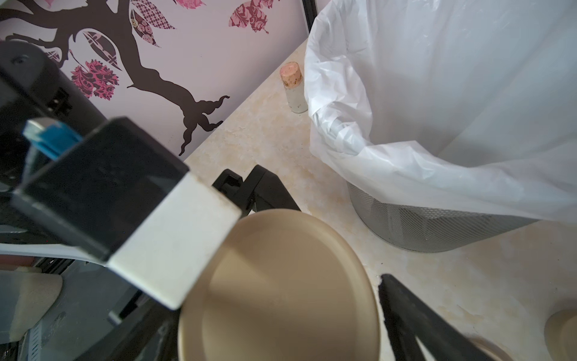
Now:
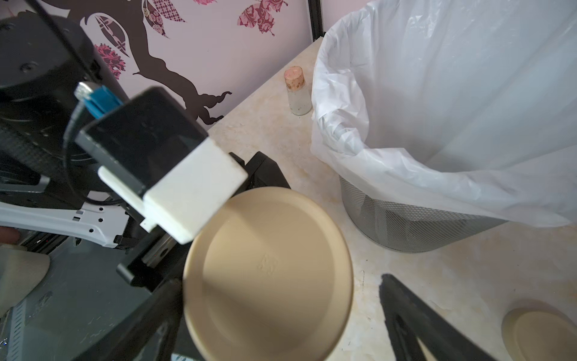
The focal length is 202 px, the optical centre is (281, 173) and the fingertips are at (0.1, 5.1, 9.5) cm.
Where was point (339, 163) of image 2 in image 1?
[340, 164]
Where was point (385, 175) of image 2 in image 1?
[394, 176]
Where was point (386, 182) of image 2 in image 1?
[396, 184]
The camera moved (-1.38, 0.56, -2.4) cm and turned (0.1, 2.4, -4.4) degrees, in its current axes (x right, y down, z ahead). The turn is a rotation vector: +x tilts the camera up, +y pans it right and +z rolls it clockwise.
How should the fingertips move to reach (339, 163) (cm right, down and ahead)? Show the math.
In image 1: (340, 164)
Lens distortion: small
Without the rotation = (340, 164) rotated by (-0.1, -2.4, 4.4) degrees = (331, 169)
Parallax in x = 331 - 339 = -8 px, too small to triangulate
Estimated depth ~ 19.3 cm
Right of the camera = (x - centre x) * depth / focal length = (339 - 281) * 19.3 / 202 = 5.5 cm
Down from the camera = (y - centre y) * depth / focal length = (163 - 173) * 19.3 / 202 = -1.0 cm
Offset = (right, down, depth) - fingertips = (5.5, -1.0, 19.3) - (0.1, 5.1, 9.5) = (5.4, -6.1, 9.8) cm
Would the fingertips close on that exact spot? no
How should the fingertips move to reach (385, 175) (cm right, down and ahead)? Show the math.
In image 1: (394, 176)
Lens distortion: small
Without the rotation = (394, 176) rotated by (-0.1, -2.4, 4.4) degrees = (383, 184)
Parallax in y = 184 - 175 = 9 px, too small to triangulate
Estimated depth ~ 15.1 cm
Right of the camera = (x - centre x) * depth / focal length = (385 - 281) * 15.1 / 202 = 7.8 cm
Down from the camera = (y - centre y) * depth / focal length = (175 - 173) * 15.1 / 202 = 0.1 cm
Offset = (right, down, depth) - fingertips = (7.8, 0.1, 15.1) - (0.1, 5.1, 9.5) = (7.7, -5.0, 5.6) cm
Would the fingertips close on that exact spot? no
